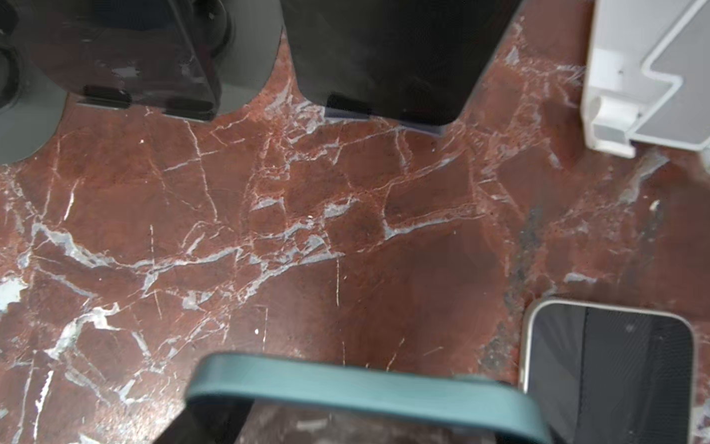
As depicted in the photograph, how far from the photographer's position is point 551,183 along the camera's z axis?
0.165m

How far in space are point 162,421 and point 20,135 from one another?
15.6 cm

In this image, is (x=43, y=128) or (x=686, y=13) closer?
(x=686, y=13)

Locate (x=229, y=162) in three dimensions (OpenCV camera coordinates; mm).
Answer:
(-64, -28, 171)

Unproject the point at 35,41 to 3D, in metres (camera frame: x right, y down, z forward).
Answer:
(-0.112, -0.059, 0.115)

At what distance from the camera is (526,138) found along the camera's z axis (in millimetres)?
165

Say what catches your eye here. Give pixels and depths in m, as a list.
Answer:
- empty white stand (697,55): 0.117 m

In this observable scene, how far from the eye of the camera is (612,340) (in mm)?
155

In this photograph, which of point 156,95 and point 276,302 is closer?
point 156,95

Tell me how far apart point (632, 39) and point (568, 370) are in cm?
14.6

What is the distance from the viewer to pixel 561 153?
0.164 meters

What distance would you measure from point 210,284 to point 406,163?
0.369 ft

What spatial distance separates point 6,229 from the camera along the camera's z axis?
0.574ft

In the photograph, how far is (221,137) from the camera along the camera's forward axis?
171 mm

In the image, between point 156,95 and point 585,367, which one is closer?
point 156,95

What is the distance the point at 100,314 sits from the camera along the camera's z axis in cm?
17.3

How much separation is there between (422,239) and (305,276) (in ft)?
0.196

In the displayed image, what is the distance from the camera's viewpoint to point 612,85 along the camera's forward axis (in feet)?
0.489
